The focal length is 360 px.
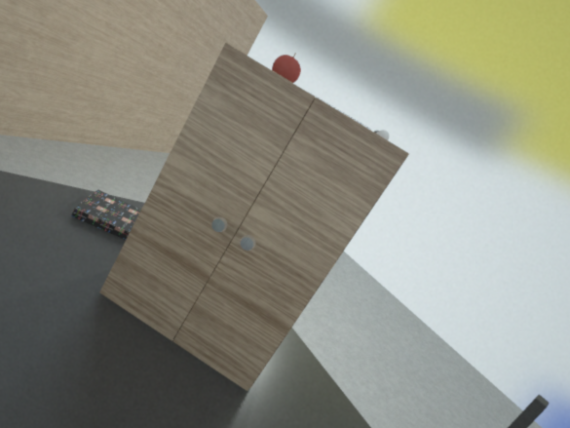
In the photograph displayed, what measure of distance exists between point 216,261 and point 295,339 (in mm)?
423

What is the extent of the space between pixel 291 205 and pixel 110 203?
2.116ft

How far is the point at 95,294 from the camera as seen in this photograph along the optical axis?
2.393 feet

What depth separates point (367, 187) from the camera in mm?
612

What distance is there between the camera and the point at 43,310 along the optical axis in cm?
63.0

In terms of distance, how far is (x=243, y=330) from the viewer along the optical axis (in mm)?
700

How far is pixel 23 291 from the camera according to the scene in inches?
25.23

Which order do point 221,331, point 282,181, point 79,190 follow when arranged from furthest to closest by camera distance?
point 79,190, point 221,331, point 282,181

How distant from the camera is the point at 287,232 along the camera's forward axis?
649 millimetres

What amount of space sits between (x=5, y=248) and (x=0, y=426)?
1.235 ft

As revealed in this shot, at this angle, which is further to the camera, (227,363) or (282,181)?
(227,363)

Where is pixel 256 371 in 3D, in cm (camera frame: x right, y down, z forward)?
(-5.5, 30.6, 71.1)

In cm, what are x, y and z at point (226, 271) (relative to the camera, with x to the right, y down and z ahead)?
(-11.0, 10.7, 68.3)

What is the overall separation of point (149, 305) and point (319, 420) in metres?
0.422

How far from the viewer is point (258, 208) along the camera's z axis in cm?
65.0

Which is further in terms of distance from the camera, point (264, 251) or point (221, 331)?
point (221, 331)

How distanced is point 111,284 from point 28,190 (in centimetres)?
40.9

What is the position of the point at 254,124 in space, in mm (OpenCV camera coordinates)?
(-52, -155, 623)

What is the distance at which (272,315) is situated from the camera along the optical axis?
2.243ft

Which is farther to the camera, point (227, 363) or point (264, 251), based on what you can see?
point (227, 363)

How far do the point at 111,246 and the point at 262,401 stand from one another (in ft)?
1.688

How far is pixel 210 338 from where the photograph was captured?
0.714 m

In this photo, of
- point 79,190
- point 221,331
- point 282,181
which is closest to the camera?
point 282,181
